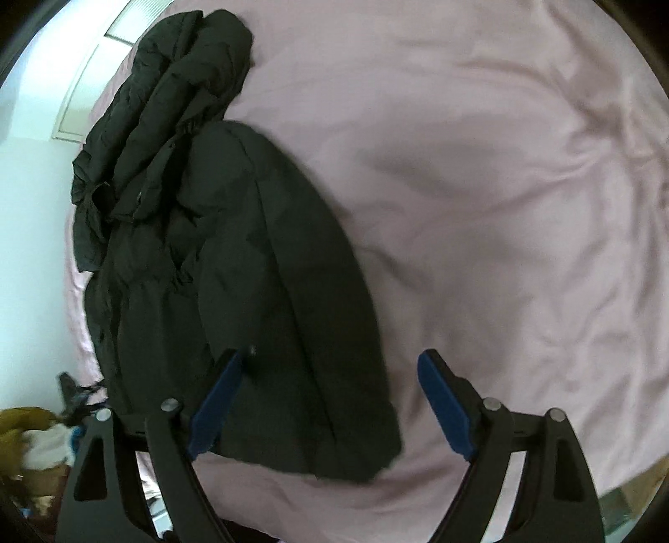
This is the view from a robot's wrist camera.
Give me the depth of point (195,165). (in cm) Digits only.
18.6
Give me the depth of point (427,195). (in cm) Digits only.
14.4
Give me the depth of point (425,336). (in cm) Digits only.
15.3
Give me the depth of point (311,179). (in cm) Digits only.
17.7
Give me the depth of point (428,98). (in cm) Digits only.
13.4
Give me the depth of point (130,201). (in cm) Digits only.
24.0
